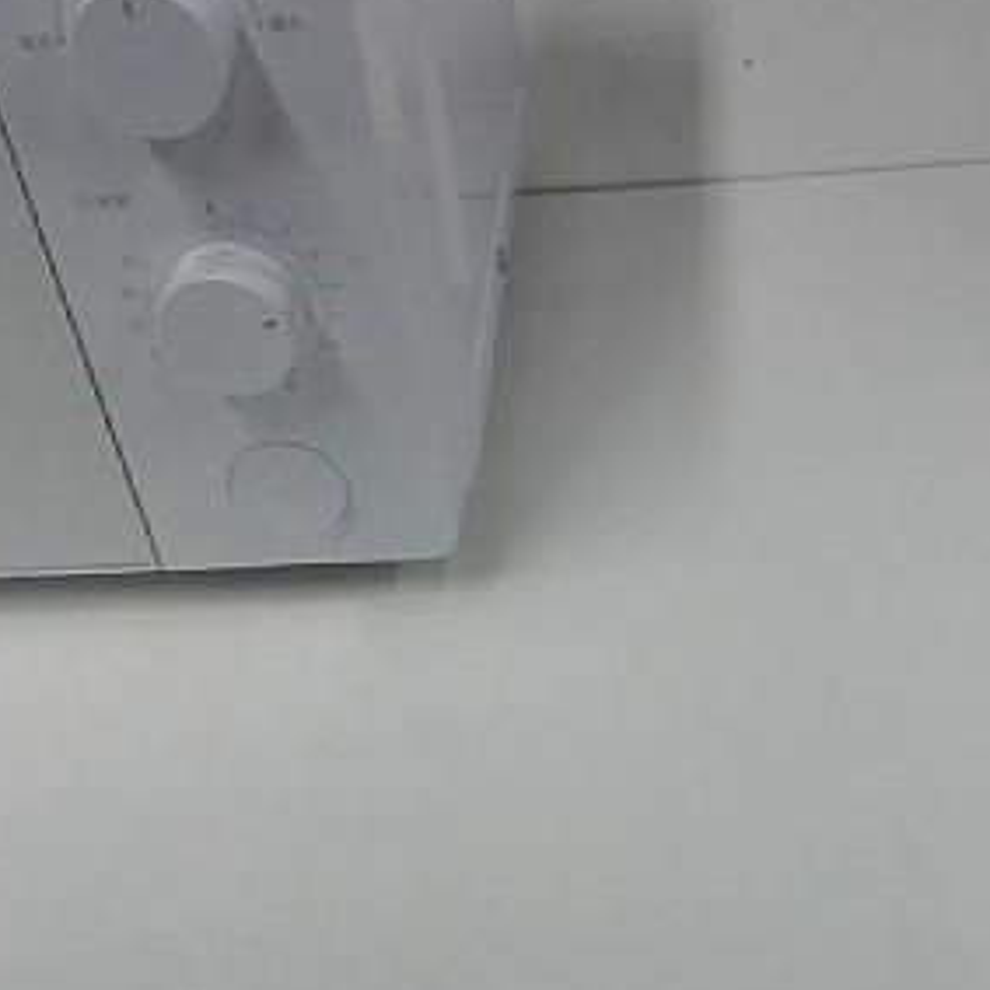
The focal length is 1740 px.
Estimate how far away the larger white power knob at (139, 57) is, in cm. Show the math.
True span ~ 3.8 cm
Endpoints: (71, 57), (236, 57)
Apparent span = 236 - 71 = 165 px
Depth = focal length * true span / apparent span = 1740 * 3.8 / 165 = 40.1 cm
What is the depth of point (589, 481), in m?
0.577
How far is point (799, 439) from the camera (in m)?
0.583
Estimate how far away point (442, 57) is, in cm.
51.6
